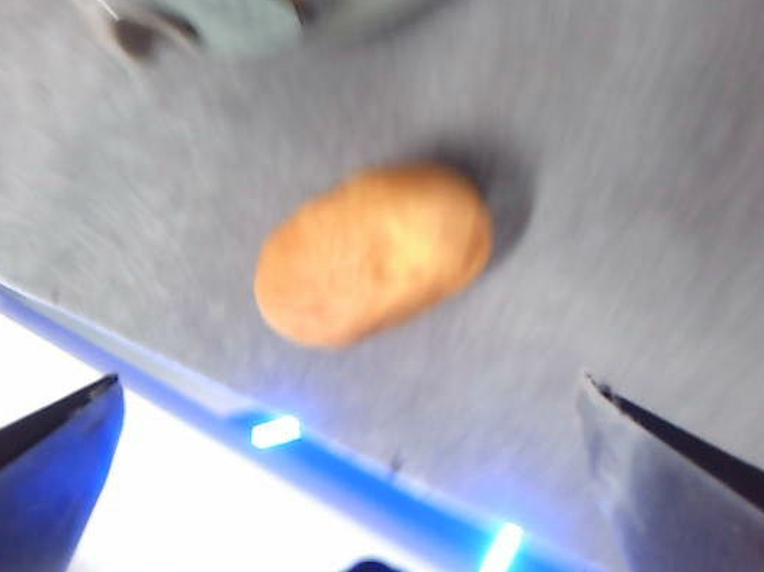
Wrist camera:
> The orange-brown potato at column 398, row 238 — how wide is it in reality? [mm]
The real width of the orange-brown potato at column 398, row 238 is roughly 55 mm.
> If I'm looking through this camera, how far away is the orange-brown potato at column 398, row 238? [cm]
The camera sees the orange-brown potato at column 398, row 238 at a depth of 22.6 cm.
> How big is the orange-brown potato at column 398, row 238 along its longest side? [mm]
Measured along its longest side, the orange-brown potato at column 398, row 238 is about 92 mm.
